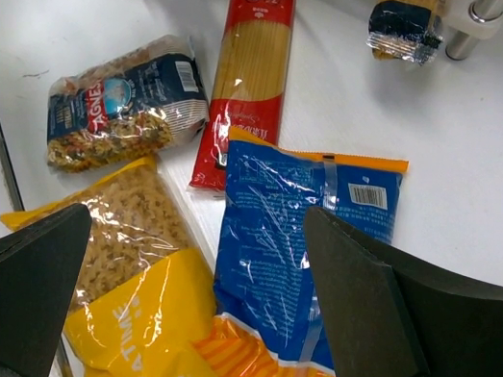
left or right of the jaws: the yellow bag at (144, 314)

left

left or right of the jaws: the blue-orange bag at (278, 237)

right

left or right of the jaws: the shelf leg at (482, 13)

right

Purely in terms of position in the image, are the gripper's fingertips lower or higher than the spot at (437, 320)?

higher

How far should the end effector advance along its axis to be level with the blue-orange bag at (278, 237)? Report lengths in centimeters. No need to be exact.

10

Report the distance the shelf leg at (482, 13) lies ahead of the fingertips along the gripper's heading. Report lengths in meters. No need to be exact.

0.26

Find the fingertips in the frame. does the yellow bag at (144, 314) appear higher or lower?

lower

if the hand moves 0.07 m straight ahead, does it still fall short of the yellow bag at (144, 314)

no

